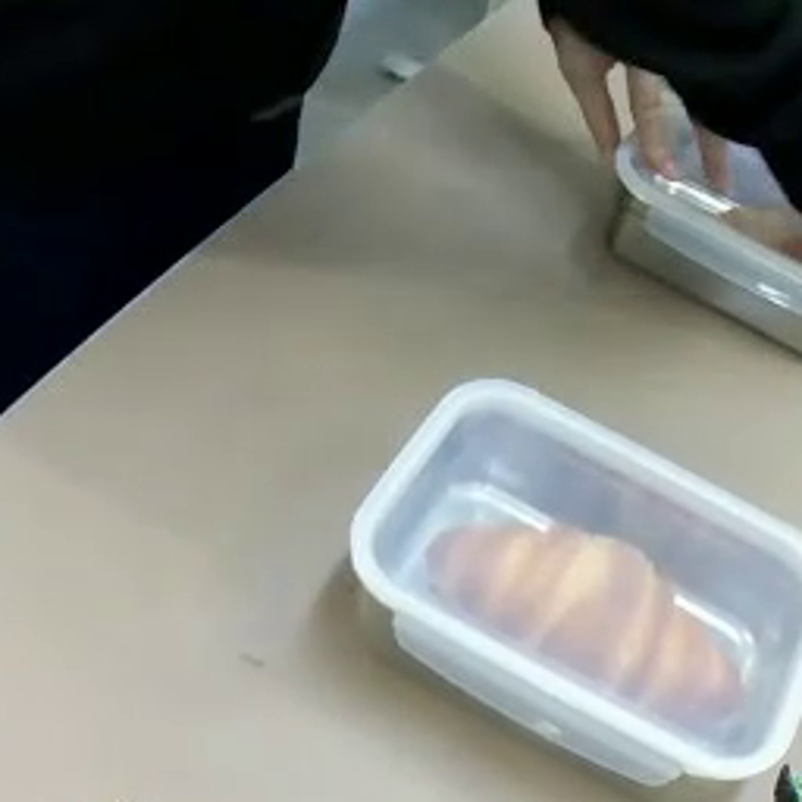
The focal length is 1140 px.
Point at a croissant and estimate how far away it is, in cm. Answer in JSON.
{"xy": [574, 596], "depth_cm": 46.0}
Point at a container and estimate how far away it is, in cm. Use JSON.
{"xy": [505, 468], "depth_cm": 50.6}
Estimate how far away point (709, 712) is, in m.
0.463
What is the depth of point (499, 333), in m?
0.607
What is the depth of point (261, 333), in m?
0.574
